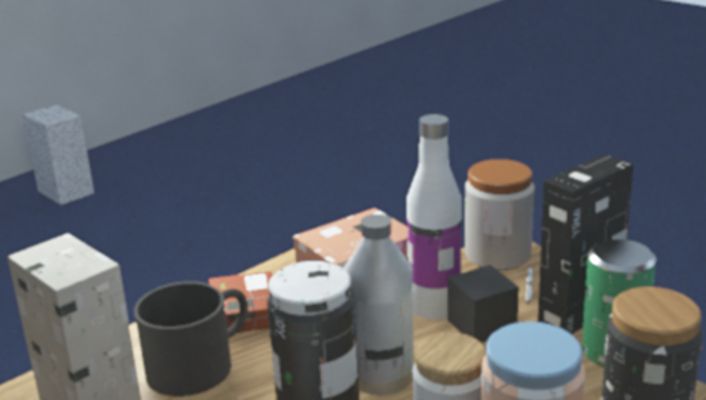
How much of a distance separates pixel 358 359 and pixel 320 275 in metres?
0.114

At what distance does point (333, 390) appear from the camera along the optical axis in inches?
33.44

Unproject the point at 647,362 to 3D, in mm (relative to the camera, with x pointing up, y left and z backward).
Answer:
(-135, -245, -754)

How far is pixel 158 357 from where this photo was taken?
0.919m

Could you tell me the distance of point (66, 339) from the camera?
2.706 ft

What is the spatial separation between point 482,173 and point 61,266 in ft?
1.666

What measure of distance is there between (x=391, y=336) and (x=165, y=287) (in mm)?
252

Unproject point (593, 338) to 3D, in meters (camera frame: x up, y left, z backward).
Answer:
(-0.142, -0.248, -0.932)

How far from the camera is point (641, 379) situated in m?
0.763

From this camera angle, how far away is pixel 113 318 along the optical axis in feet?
2.803

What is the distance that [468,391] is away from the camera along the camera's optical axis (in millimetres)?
750

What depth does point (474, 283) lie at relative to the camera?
0.997 meters

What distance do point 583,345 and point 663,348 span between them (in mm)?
212

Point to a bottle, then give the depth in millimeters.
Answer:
(382, 310), 877 millimeters

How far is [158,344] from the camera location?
2.988 feet
